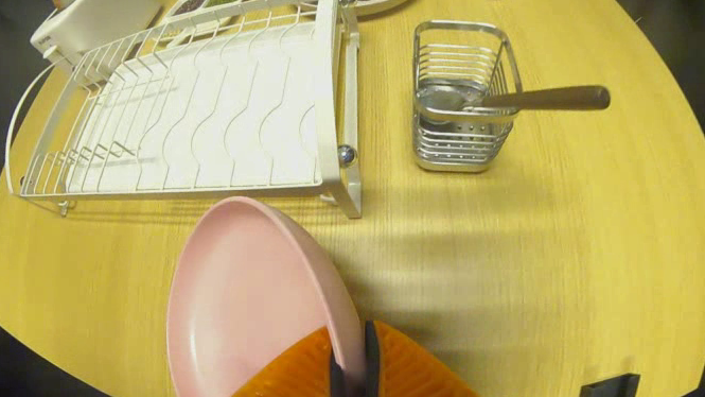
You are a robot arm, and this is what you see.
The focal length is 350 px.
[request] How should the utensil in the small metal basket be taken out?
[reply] Lift it by its brown handle.
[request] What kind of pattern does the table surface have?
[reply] Light wood grain
[request] Let me know the depth of the brown-handled metal spoon at (518, 100). [inches] Just the number.
[reply] 6.9
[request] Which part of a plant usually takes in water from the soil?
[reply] The roots
[request] What distance is the point at (627, 63) from the camera at? [inches] Just the number.
[reply] 11.5
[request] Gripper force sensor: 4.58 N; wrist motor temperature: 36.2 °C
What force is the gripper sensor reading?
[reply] The gripper force sensor reads 4.58 N.
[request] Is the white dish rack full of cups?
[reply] No, it isn't.
[request] Depth to the point at (390, 354), please. [inches] Just the number.
[reply] 4.3
